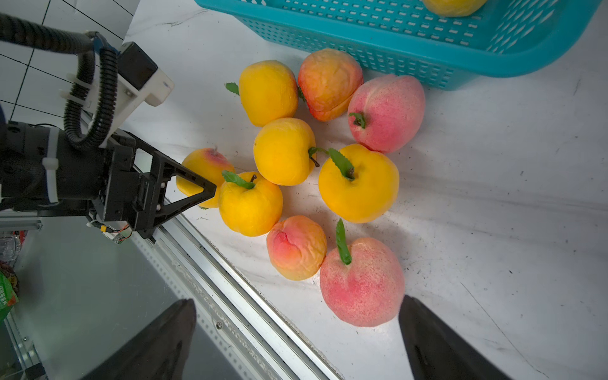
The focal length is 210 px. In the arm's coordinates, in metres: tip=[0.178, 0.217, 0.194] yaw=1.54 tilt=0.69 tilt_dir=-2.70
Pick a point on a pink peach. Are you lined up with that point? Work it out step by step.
Pink peach: pixel (362, 282)
Spot straight below the gripper: (341, 263)
Offset right in the image ≈ 0.020 m
Offset up in the image ≈ -0.011 m
Image right, in the arm's axes = (cos(yaw), sin(yaw)) = (cos(1.54), sin(1.54)) = (0.031, 1.000)
Image up, in the arm's axes = (-sin(yaw), cos(yaw)) = (-1.000, 0.031)
Move = offset right * image right + offset up * image up = 0.020 * (0.031, 1.000) + (-0.011) * (-1.000, 0.031) = (0.012, 0.020) m
Goal = tip + move = (0.178, 0.217) + (0.012, 0.020) = (0.190, 0.237) m
Distance to move = sqrt(0.012^2 + 0.020^2) = 0.023 m
Lined up (within 0.02 m)? 0.023 >= 0.02, so no
